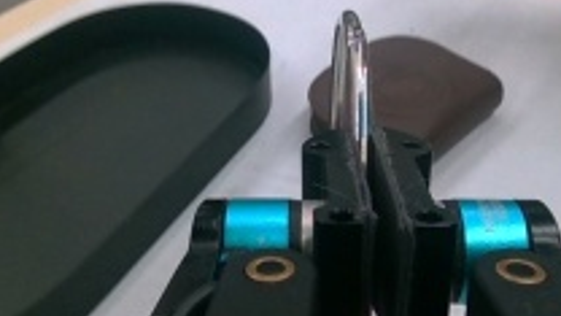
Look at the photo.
the spot at [233, 147] observed depth (cm) ... 33
the spot at [400, 182] observed depth (cm) ... 9
camera proximity the spot at [513, 163] vs the spot at [335, 284] ... spot at [335, 284]
the spot at [84, 195] distance to camera (cm) ... 31
closest between the spot at [341, 276] and the spot at [519, 144] ... spot at [341, 276]
est. distance the spot at [84, 195] to the spot at [233, 147] (cm) ... 8
